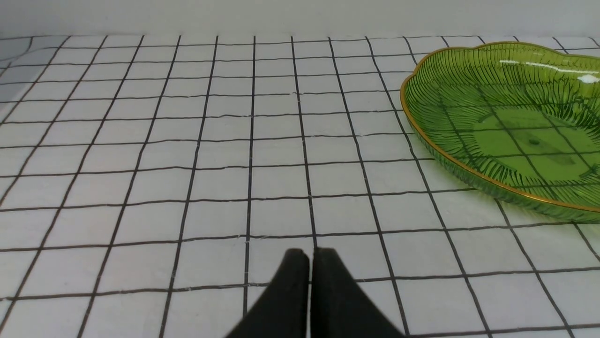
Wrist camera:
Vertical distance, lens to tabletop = 23.2 cm
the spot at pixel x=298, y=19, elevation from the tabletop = 2.0 cm
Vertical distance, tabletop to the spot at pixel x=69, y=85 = 0.0 cm
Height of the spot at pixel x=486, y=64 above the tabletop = 2.0 cm
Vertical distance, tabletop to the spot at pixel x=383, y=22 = 1.7 cm
